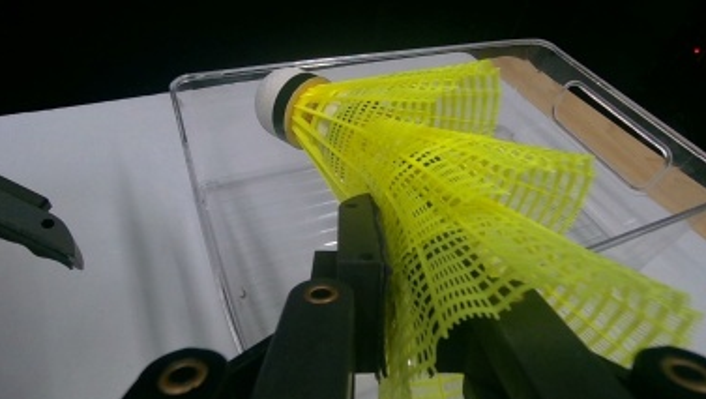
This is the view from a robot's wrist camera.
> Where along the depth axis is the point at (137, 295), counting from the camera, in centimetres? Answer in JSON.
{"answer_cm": 20.4}
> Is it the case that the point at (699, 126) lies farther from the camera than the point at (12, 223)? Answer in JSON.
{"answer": true}
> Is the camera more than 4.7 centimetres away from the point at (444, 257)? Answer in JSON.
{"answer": true}
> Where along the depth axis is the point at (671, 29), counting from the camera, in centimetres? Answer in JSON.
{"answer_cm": 118.4}
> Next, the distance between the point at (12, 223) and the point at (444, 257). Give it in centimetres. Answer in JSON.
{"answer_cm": 12.1}
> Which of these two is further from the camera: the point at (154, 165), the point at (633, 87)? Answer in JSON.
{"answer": "point at (633, 87)"}
